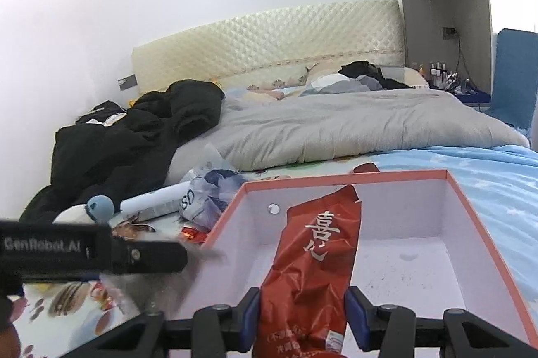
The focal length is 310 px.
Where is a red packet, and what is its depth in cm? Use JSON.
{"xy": [302, 322], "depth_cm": 12.4}
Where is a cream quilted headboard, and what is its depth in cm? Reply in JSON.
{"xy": [266, 50], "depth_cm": 171.7}
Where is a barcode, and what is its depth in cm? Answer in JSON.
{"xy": [334, 339], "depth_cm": 12.2}
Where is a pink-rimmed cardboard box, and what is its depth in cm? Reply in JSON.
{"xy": [429, 257], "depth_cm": 42.1}
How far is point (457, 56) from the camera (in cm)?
169.3
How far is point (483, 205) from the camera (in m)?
0.508
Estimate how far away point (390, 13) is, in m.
1.590
